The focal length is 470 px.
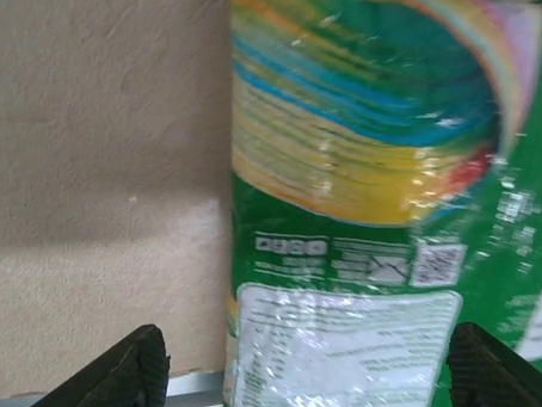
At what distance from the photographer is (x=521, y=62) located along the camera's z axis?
96 millimetres

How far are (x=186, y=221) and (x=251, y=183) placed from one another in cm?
2.9

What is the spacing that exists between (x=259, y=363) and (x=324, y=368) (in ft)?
0.06

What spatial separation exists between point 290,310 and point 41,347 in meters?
0.07

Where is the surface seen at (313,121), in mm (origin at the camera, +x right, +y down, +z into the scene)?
(9, -17, 97)

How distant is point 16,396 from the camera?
0.464 feet

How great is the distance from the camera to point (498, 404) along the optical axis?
2.89 inches

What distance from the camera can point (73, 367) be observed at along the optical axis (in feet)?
0.46

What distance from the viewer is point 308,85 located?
0.09 metres

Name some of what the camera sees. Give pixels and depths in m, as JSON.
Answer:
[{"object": "packet", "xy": [401, 201], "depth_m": 0.103}]

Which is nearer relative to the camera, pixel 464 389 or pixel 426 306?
pixel 464 389

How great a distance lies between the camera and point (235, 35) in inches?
3.78

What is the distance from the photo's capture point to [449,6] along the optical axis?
9.2 cm

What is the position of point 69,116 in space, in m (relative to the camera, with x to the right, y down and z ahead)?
(-0.047, -0.020, 0.110)

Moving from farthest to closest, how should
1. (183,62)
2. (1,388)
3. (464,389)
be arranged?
(1,388) > (183,62) > (464,389)

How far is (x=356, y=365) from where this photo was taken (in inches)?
4.94

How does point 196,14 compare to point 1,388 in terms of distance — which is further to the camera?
point 1,388
